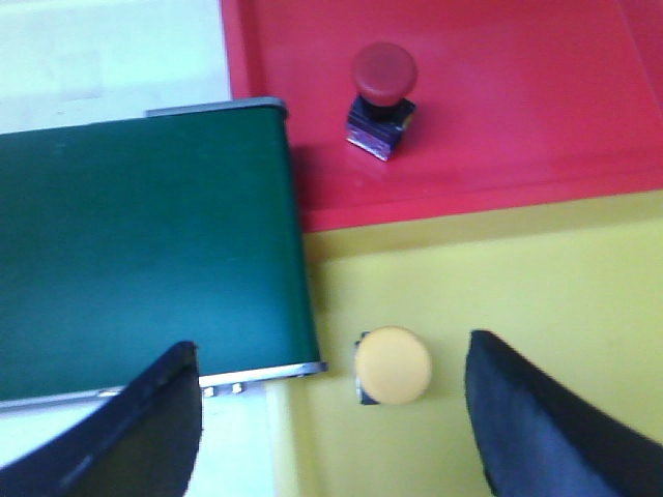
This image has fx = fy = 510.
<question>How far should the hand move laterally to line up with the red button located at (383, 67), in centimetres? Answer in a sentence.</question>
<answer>The lateral shift required before the jaws line up with the red button located at (383, 67) is 2.8 cm to the right.</answer>
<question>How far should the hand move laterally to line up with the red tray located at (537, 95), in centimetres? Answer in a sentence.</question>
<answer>The lateral shift required before the jaws line up with the red tray located at (537, 95) is 15.0 cm to the right.</answer>
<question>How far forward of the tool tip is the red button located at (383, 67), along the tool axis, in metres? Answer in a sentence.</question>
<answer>Ignoring sideways offset, the red button located at (383, 67) is ahead of the fingertips along the tool axis by 0.213 m.</answer>
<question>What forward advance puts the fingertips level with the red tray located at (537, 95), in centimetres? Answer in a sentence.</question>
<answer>The fingertips would draw level with the red tray located at (537, 95) after a forward move of 29.8 cm.</answer>
